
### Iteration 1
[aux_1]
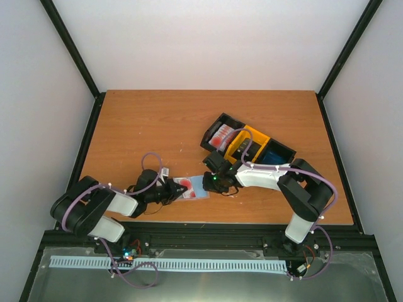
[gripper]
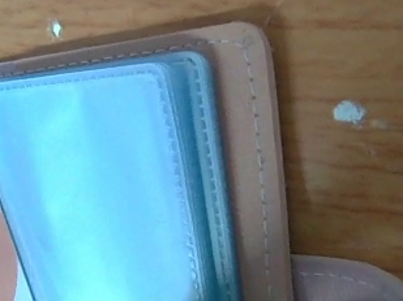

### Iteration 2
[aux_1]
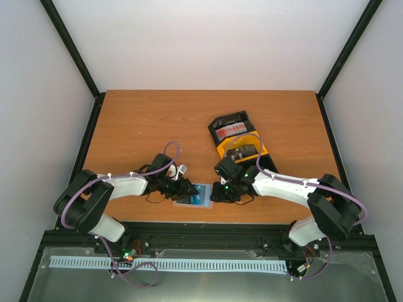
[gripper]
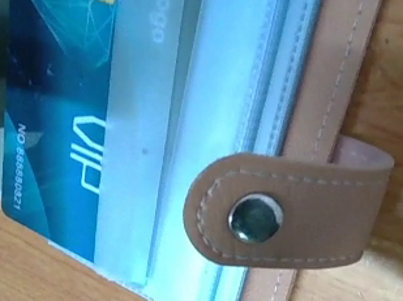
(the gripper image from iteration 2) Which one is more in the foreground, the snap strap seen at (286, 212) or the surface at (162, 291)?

the snap strap seen at (286, 212)

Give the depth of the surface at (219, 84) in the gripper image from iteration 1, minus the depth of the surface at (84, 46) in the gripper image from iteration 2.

-4.0 cm

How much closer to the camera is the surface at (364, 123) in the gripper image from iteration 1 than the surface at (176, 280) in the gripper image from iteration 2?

4.9 cm

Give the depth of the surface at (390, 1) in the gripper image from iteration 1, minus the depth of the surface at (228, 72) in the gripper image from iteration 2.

-3.5 cm

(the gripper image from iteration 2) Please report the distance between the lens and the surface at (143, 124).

12.3 cm

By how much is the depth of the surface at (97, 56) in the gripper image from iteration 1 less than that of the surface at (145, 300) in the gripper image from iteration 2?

5.2 cm

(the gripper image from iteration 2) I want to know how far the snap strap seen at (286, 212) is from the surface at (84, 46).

6.9 cm

